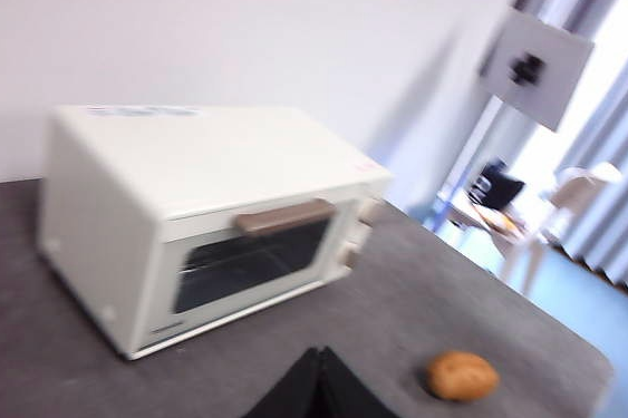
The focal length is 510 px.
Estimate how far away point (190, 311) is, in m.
0.541
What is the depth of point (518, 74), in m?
1.241
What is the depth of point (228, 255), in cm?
52.6
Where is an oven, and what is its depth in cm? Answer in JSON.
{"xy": [211, 212], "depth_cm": 45.8}
